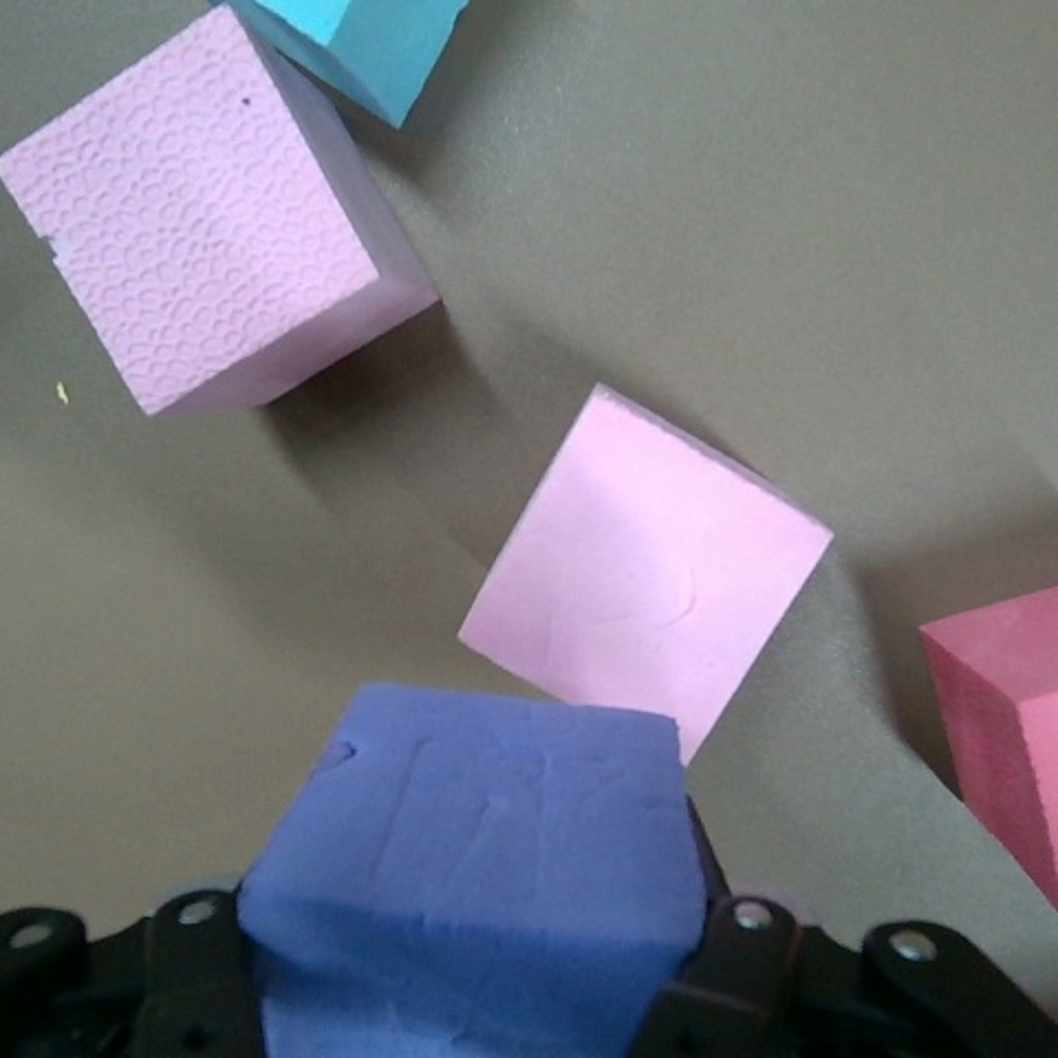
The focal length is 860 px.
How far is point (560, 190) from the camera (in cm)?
22.6
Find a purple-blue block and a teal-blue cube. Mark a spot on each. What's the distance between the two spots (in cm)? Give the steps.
Purple-blue block: at (474, 882), depth ≈ 11.1 cm
Teal-blue cube: at (373, 49), depth ≈ 18.7 cm
Difference in the image plane ≈ 15.6 cm
Depth difference = 18.7 − 11.1 = 7.6 cm
Distance = √(difference in the image plane² + depth difference²) = √(15.6² + 7.6²) = 17.4 cm
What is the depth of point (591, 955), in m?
0.103
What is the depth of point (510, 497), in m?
0.243
